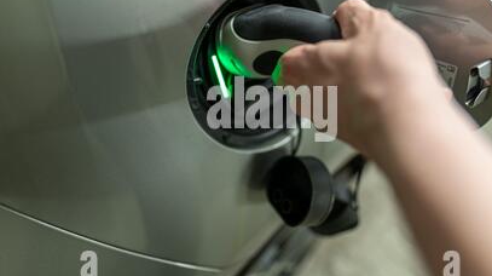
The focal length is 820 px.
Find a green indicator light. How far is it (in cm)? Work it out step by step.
Location: (220, 78)
Edge pixels: (213, 55), (227, 97)
Span in the image = √((227 - 213)² + (97 - 55)²) = 44 px
Real span ≈ 4.4 cm
Distance from the camera = focal length × real span / span in the image = 820 × 4.4 / 44 = 82.0 cm
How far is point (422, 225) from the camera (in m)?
0.567
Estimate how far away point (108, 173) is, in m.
0.727
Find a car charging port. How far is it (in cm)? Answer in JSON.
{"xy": [226, 78], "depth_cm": 80.2}
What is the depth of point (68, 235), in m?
0.747
